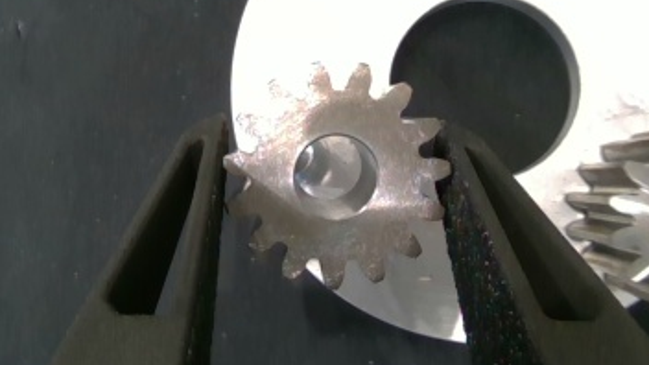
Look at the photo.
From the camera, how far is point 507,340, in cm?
8.6 centimeters.
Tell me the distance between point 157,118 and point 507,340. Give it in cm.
12.3 centimeters.
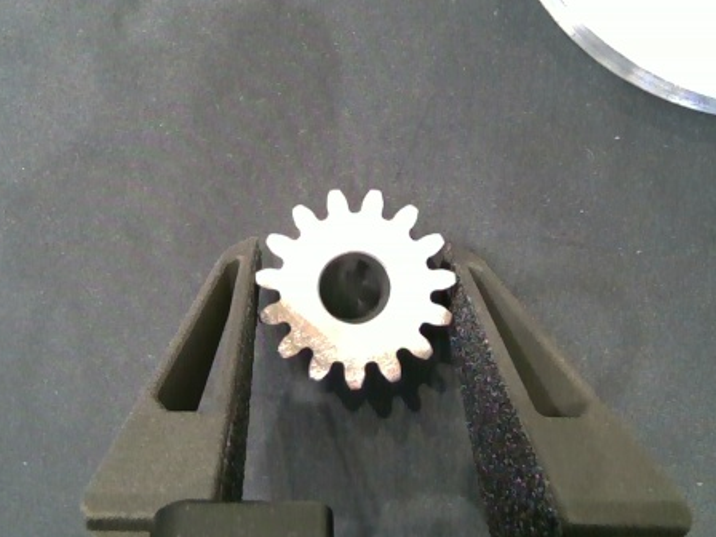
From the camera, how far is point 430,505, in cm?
13.5 centimeters.
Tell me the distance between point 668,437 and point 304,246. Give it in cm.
10.7 centimeters.
